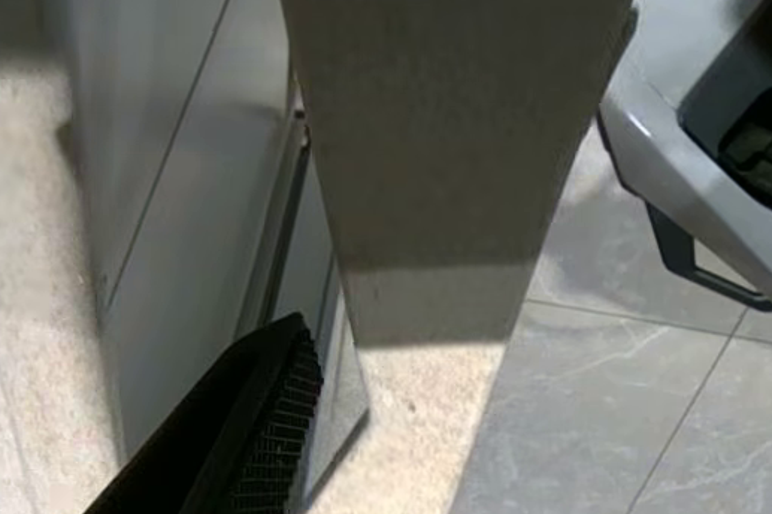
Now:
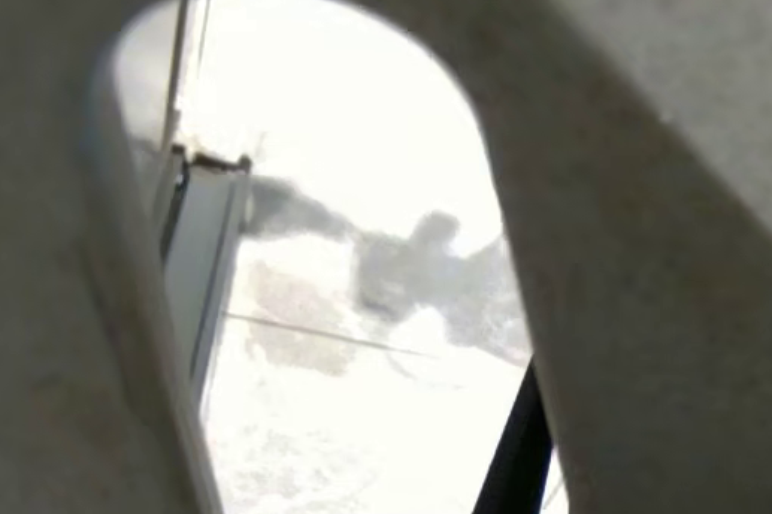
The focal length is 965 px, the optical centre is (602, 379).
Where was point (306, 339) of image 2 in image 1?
hidden
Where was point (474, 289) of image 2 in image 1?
[583, 237]
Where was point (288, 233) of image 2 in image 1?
hidden
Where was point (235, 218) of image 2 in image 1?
hidden
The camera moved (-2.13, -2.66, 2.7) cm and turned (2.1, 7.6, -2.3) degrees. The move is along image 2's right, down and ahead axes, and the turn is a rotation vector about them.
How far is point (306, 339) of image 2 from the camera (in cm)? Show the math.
Match in image 1: hidden, so can't triangulate
Depth ~ 117.7 cm
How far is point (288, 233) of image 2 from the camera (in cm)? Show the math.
Match in image 1: hidden, so can't triangulate
Depth ~ 106.0 cm
